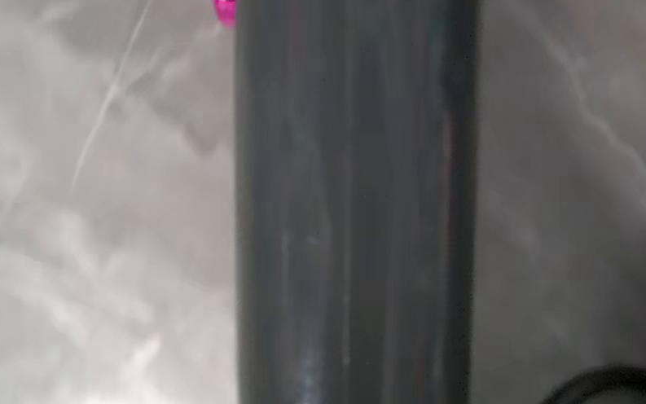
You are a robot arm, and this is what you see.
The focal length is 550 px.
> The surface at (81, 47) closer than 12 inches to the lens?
Yes.
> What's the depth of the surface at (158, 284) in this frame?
The depth is 4.7 inches.
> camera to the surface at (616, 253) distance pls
I'd say 4.4 inches.
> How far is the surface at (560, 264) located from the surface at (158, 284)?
Around 3.4 inches.
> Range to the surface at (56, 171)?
Maybe 4.8 inches.
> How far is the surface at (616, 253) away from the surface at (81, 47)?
~4.7 inches
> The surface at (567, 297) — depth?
Roughly 4.4 inches.
